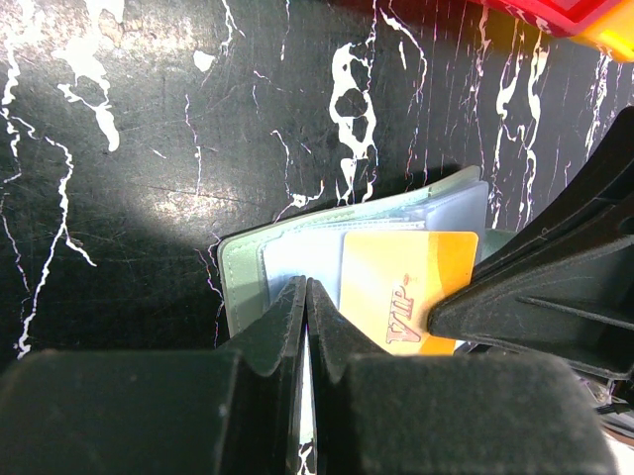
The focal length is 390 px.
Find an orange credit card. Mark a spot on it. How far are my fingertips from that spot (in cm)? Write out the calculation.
Where the fingertips would meet: at (304, 288), depth ≈ 14.9 cm
Orange credit card: at (397, 272), depth ≈ 15.6 cm
Forward = object depth - fingertip depth = 15.6 - 14.9 = 0.7 cm
Right of the fingertips ≈ 3.7 cm
Down from the fingertips ≈ -0.5 cm
Distance = √(forward² + right² + down²) = √(0.7² + 3.7² + (-0.5)²) = 3.8 cm
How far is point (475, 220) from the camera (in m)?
0.195
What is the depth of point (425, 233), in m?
0.152
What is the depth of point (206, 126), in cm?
11.6
